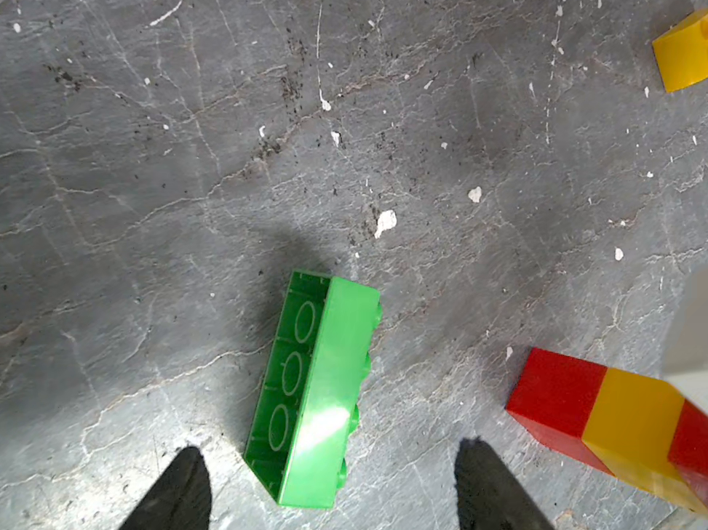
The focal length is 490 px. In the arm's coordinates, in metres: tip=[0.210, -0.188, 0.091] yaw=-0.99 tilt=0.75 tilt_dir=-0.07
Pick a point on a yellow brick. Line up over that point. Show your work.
Yellow brick: pixel (691, 47)
Spot straight below the gripper: (220, 388)
Offset right in the picture: about 0.274 m
Offset up in the picture: about 0.155 m
Picture right, in the arm's axes = (cos(yaw), sin(yaw)) = (cos(-0.99), sin(-0.99)) = (0.549, -0.836)
Picture up, in the arm's axes = (-sin(yaw), cos(yaw)) = (0.836, 0.549)
Move = offset right * picture right + offset up * picture up = 0.274 * (0.549, -0.836) + 0.155 * (0.836, 0.549) = (0.280, -0.144) m
Goal = tip + move = (0.210, -0.188) + (0.280, -0.144) = (0.490, -0.332) m
Length of the move = sqrt(0.280^2 + (-0.144)^2) = 0.315 m
Lined up to begin with (within 0.02 m)? 0.315 >= 0.02, so no
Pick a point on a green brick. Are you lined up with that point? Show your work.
Green brick: pixel (315, 391)
Spot straight below the gripper: (220, 388)
Offset right in the picture: about 0.019 m
Offset up in the picture: about 0.003 m
Picture right, in the arm's axes = (cos(yaw), sin(yaw)) = (cos(-0.99), sin(-0.99)) = (0.549, -0.836)
Picture up, in the arm's axes = (-sin(yaw), cos(yaw)) = (0.836, 0.549)
Move = offset right * picture right + offset up * picture up = 0.019 * (0.549, -0.836) + 0.003 * (0.836, 0.549) = (0.013, -0.014) m
Goal = tip + move = (0.210, -0.188) + (0.013, -0.014) = (0.223, -0.202) m
Length of the move = sqrt(0.013^2 + (-0.014)^2) = 0.019 m
Lined up (within 0.02 m)? 0.019 < 0.02, so yes
